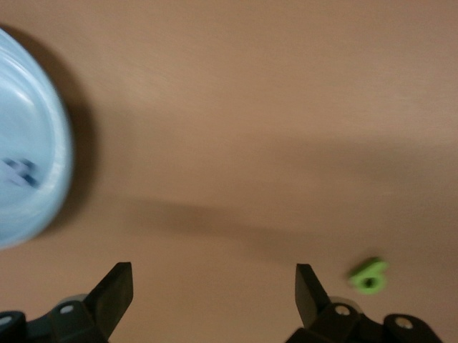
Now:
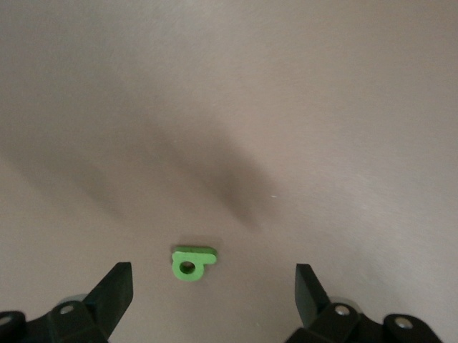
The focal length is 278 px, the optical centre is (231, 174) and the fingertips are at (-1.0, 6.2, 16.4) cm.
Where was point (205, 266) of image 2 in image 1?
[382, 279]
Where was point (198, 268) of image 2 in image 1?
[378, 281]
